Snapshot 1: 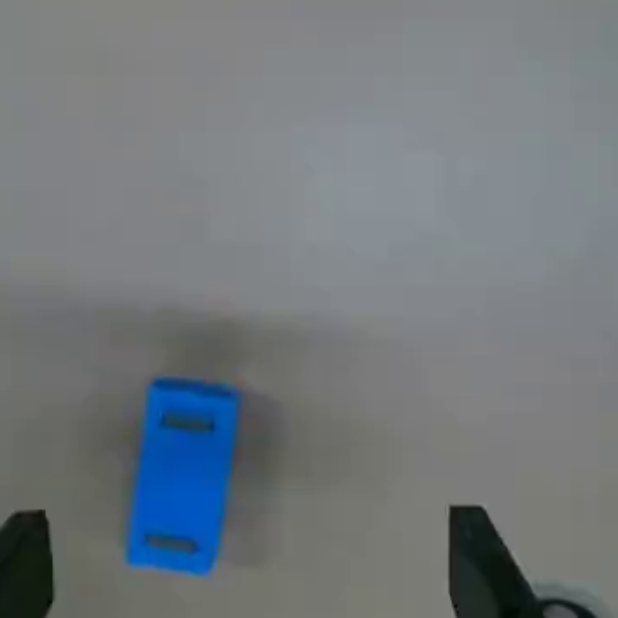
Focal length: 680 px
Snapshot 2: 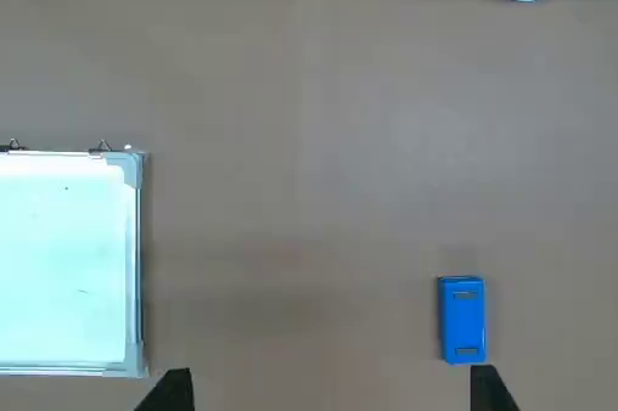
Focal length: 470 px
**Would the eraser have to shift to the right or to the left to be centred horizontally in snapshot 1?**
right

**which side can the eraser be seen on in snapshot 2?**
right

